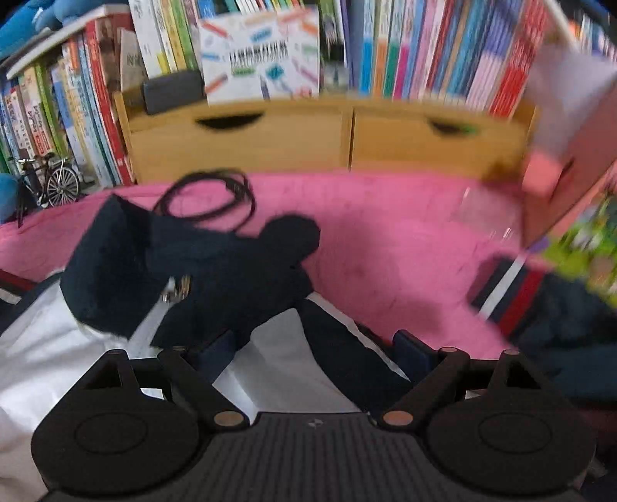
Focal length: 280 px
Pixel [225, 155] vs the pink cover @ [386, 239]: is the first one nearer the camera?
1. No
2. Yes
1
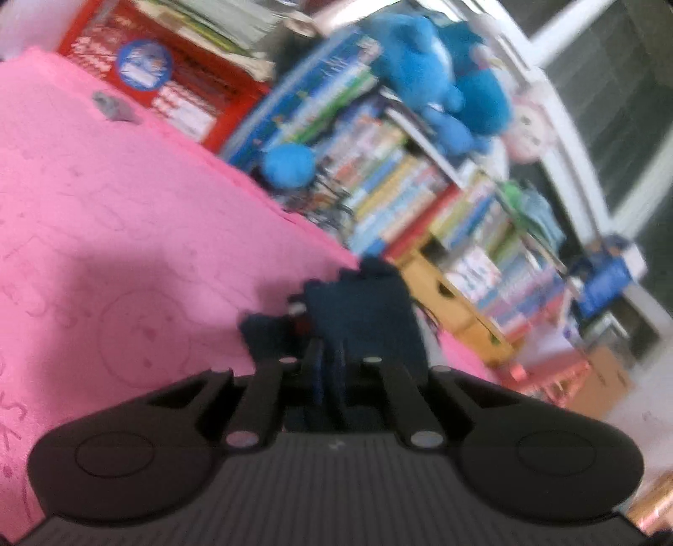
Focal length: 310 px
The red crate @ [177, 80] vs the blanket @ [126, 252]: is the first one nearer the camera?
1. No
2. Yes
1
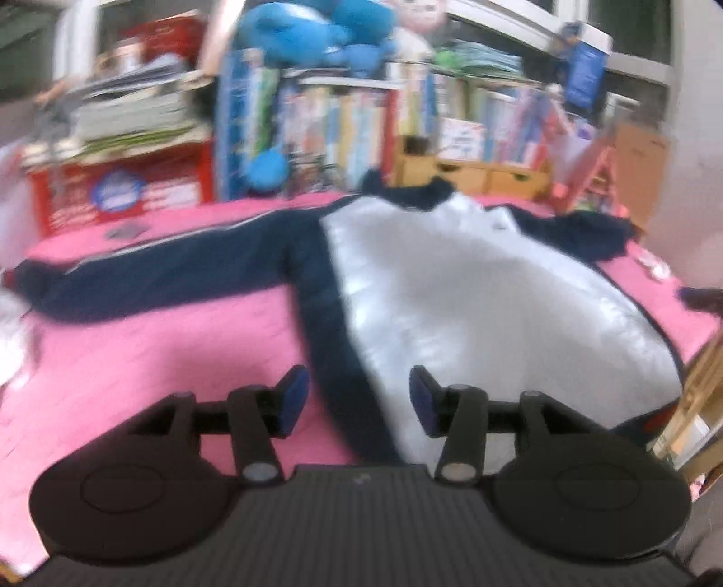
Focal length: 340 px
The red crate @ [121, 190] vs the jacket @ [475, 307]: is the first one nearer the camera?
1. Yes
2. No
2
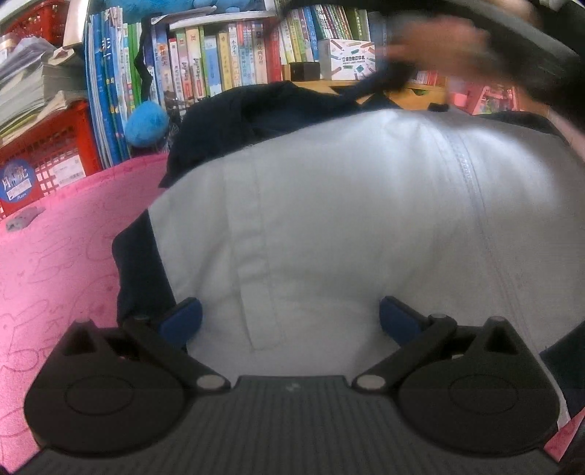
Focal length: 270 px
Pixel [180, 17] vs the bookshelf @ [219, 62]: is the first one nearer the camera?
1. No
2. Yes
2
